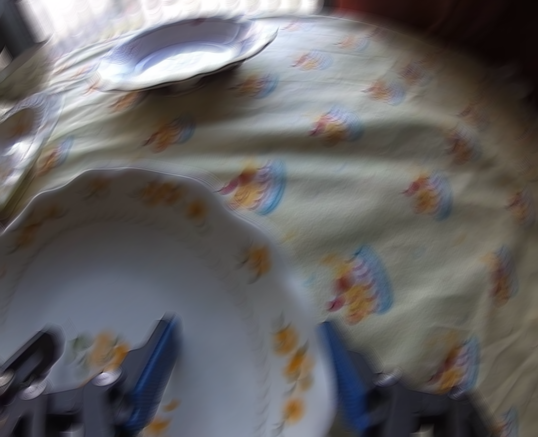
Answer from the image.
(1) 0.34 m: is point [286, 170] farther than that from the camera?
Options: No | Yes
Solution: No
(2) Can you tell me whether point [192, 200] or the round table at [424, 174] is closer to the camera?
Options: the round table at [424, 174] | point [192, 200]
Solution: point [192, 200]
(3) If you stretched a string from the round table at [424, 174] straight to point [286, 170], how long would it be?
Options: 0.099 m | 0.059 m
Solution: 0.099 m
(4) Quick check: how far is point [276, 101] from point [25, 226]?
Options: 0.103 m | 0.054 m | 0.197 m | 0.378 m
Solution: 0.197 m
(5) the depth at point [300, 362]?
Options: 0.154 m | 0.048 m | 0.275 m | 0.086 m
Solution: 0.086 m
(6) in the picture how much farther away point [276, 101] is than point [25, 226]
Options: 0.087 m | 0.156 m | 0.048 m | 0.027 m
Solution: 0.087 m
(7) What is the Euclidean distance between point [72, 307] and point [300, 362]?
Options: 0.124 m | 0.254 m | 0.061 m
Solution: 0.124 m
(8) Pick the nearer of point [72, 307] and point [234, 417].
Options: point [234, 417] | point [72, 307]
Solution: point [234, 417]
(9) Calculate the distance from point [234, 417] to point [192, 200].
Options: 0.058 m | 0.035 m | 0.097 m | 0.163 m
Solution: 0.097 m
